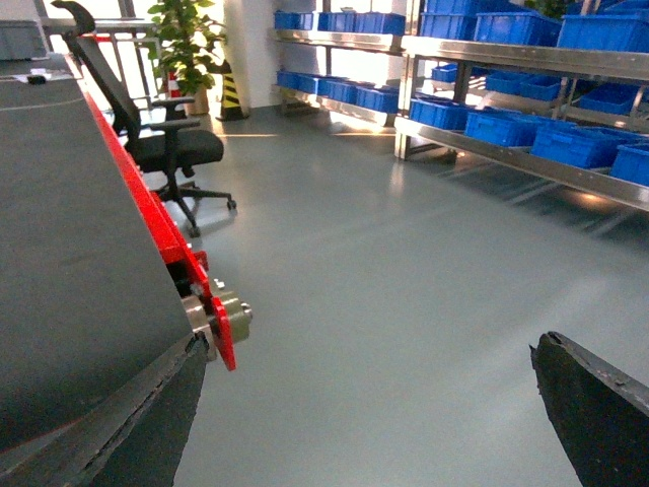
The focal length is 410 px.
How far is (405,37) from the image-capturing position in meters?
2.835

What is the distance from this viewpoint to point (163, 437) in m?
0.080

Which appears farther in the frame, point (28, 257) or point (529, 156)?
point (529, 156)

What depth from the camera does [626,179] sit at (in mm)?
2010

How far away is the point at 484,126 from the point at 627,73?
2.580 ft

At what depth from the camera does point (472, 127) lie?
258.8 cm

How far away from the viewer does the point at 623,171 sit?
2.016 meters

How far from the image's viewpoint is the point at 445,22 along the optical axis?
259.4 centimetres

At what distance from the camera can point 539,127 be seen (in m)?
2.341

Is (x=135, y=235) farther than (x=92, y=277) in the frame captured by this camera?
Yes

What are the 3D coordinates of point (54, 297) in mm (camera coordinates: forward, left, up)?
(470, 321, -53)

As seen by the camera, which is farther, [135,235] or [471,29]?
[471,29]

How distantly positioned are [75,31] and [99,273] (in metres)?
1.861

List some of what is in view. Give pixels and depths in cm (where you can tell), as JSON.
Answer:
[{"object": "steel rack", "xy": [526, 167]}, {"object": "office chair", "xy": [167, 142], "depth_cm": 202.0}]

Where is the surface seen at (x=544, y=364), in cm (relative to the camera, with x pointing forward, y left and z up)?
(9.7, -5.1, -2.7)

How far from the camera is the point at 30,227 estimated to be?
0.621m

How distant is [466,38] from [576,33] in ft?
2.237

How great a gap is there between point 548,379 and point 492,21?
2769mm
